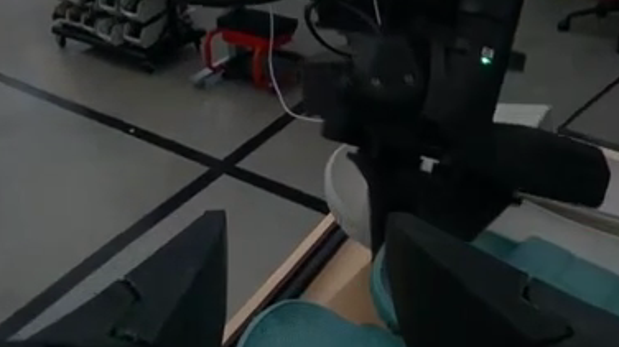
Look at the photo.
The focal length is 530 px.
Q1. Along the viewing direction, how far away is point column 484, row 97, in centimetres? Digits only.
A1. 29

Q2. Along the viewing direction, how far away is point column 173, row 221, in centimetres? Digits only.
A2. 193

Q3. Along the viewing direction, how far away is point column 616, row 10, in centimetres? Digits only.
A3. 352

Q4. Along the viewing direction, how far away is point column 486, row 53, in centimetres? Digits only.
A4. 29

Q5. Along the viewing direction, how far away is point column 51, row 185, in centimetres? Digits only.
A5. 209

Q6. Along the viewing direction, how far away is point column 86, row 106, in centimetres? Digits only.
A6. 262

